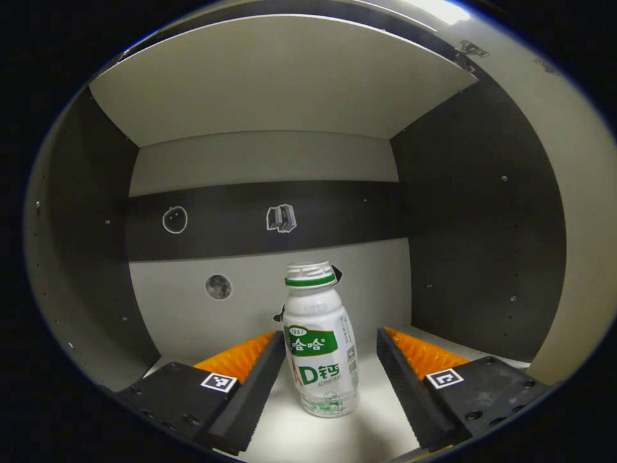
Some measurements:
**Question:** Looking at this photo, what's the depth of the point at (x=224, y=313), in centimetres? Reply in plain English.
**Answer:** Close to 27.7 centimetres.

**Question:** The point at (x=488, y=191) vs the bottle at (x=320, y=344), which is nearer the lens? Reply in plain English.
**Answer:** The bottle at (x=320, y=344) is closer.

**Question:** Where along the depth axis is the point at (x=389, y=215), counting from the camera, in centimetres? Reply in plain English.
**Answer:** About 34.5 centimetres from the camera.

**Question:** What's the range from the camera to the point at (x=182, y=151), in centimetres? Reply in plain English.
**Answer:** It's roughly 28.2 centimetres from the lens.

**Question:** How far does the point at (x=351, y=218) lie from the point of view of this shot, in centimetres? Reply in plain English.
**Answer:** About 32.9 centimetres.

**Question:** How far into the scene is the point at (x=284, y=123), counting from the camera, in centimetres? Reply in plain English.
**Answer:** Somewhere near 30.1 centimetres.

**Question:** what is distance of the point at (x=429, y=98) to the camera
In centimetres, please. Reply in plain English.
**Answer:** I'd say 21.3 centimetres.

